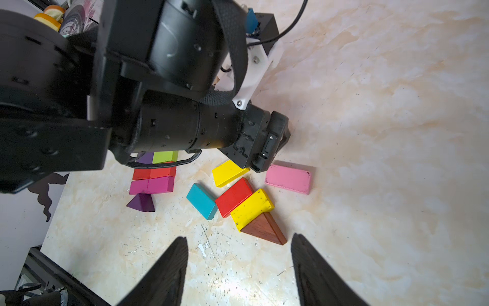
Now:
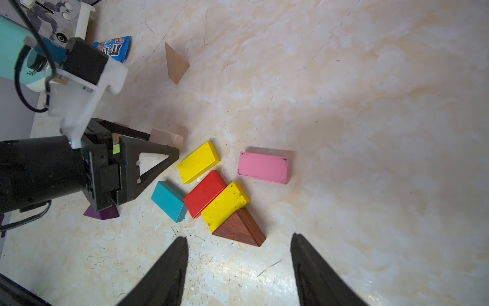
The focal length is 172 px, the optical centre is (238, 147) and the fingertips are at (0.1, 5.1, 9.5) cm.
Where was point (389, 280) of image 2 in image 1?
[401, 289]
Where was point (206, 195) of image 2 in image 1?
[236, 198]
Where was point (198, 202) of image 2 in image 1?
[228, 203]
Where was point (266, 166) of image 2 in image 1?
[290, 177]
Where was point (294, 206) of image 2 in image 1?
[314, 215]
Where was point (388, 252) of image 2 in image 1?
[401, 263]
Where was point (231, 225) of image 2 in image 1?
[257, 224]
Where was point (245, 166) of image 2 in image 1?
[272, 176]
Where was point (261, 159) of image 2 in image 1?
[287, 171]
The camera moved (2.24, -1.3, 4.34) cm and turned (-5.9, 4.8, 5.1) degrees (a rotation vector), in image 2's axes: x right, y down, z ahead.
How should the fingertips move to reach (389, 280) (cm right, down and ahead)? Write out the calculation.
Same point in image 1: (401, 289)
Lens distortion: small
With the camera's turn undone = (401, 289) rotated by (5.9, -4.8, -5.1) degrees = (375, 241)
Shift in y = 241 - 280 = -39 px
Pixels from centre = 241 - 147 = 94 px
Depth = (focal length * move down - pixels from centre * move ahead) / shift = (172 * (-1.3) - 94 * 4.34) / (-39) = (-223.6 - 407.96) / (-39) = -631.56 / (-39) = 16.2 cm
Right of the camera ~ 14.3 cm
Down from the camera ~ 11.7 cm
Offset = (right, down, depth) - fingertips = (14.3, 11.7, 16.2) - (0.1, 5.1, 9.5) = (14.2, 6.6, 6.7) cm
Between the fingers? no
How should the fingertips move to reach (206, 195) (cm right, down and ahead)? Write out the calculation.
Same point in image 1: (236, 198)
Lens distortion: small
With the camera's turn undone = (236, 198) rotated by (5.9, -4.8, -5.1) degrees = (225, 180)
Shift in x = 225 - 206 = 19 px
Pixels from centre = 225 - 238 = -13 px
Depth = (focal length * move right - pixels from centre * move ahead) / shift = (172 * 2.24 - (-13) * 4.34) / 19 = (385.28 - (-56.42)) / 19 = 441.7 / 19 = 23.2 cm
Right of the camera ~ -4.2 cm
Down from the camera ~ 6.1 cm
Offset = (right, down, depth) - fingertips = (-4.2, 6.1, 23.2) - (0.1, 5.1, 9.5) = (-4.3, 1.0, 13.7) cm
Between the fingers? no
